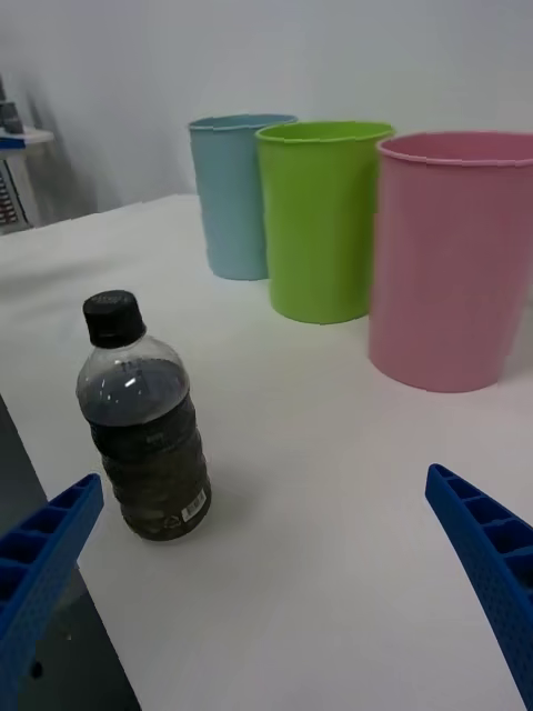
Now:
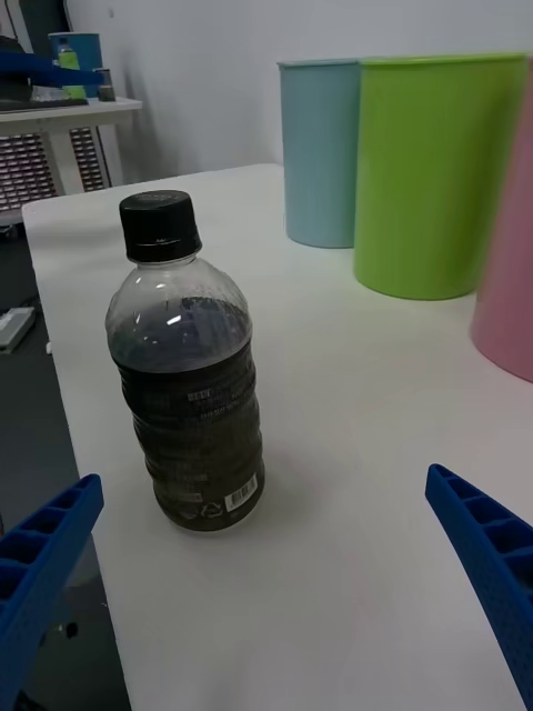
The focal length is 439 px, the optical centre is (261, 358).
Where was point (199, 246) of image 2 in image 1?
[144, 329]
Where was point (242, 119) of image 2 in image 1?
[156, 152]
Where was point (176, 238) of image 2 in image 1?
[128, 329]
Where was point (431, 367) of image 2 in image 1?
[336, 382]
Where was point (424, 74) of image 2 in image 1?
[306, 150]
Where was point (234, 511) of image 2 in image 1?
[190, 520]
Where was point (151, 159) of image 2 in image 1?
[66, 186]
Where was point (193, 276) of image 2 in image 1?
[142, 351]
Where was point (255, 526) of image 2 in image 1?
[207, 529]
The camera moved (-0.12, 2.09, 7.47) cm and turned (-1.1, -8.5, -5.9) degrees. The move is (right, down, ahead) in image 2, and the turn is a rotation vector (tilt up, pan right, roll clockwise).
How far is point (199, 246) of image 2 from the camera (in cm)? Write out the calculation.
Match in image 1: (144, 329)
Lens distortion: small
Corrected for the turn = (144, 329) rotated by (1.1, 8.5, 5.9) degrees = (215, 313)
Shift in y = 313 − 246 = 67 px
Pixels from centre = 313 − 358 = -45 px
Depth = (focal length × move down − pixels from centre × move ahead) / shift = (439 × 2.09 − (-45) × 7.47) / 67 = (917.51 − (-336.15)) / 67 = 1253.66 / 67 = 18.7 cm
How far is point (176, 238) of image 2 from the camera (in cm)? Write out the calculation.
Match in image 1: (128, 329)
Lens distortion: small
Corrected for the turn = (128, 329) rotated by (1.1, 8.5, 5.9) degrees = (200, 312)
Shift in y = 312 − 238 = 74 px
Pixels from centre = 312 − 358 = -46 px
Depth = (focal length × move down − pixels from centre × move ahead) / shift = (439 × 2.09 − (-46) × 7.47) / 74 = (917.51 − (-343.62)) / 74 = 1261.13 / 74 = 17.0 cm
